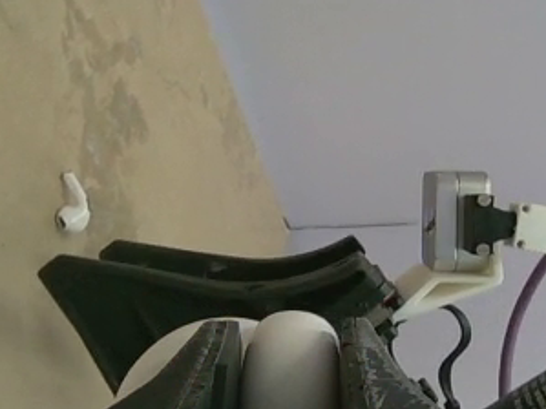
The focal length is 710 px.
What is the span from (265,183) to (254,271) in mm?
561

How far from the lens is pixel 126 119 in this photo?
0.479 m

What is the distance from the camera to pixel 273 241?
3.013 feet

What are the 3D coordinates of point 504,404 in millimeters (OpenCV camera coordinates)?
(93, 80, 277)

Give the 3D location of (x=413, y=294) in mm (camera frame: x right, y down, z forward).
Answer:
(55, 35, 275)

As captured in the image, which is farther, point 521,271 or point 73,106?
point 521,271

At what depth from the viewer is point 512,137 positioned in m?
0.848

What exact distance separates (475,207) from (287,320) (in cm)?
15.8

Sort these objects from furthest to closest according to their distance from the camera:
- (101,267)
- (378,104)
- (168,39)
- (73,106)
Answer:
(378,104), (168,39), (73,106), (101,267)

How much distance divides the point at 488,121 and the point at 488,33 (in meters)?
0.148

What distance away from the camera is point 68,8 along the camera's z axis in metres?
0.406

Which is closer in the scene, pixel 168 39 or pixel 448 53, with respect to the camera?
pixel 168 39

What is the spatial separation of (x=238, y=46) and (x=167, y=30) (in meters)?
0.175

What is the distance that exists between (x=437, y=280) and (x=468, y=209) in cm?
3.1

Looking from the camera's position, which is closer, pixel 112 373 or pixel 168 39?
pixel 112 373

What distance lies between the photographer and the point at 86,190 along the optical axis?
1.368 ft

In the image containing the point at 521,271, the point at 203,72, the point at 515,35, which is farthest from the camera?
the point at 521,271

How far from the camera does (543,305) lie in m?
0.942

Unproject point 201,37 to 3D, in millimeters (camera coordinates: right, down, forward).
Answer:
(-64, -152, 656)

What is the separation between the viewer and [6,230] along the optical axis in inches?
13.23

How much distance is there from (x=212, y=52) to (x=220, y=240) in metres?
0.180

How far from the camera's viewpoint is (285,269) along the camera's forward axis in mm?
336

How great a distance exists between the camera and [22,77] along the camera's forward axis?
35.7 centimetres
